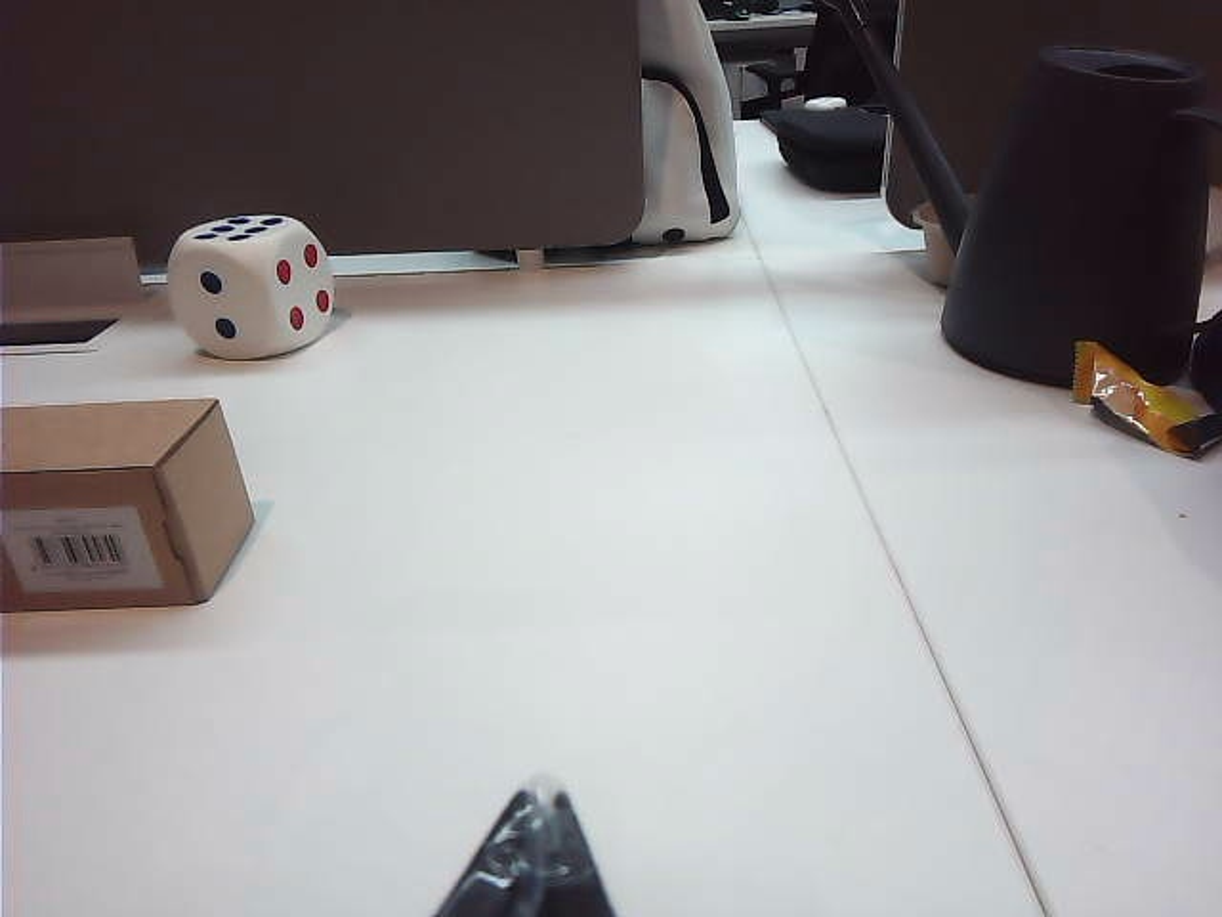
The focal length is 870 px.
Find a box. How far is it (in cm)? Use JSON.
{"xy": [115, 501], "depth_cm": 34.7}
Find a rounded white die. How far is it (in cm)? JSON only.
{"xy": [251, 285], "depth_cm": 57.9}
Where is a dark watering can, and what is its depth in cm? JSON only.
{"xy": [1089, 213], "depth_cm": 48.1}
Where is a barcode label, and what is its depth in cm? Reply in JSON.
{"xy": [83, 547], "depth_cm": 35.7}
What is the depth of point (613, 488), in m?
0.440
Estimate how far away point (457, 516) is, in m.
0.423
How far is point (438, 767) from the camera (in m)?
0.290
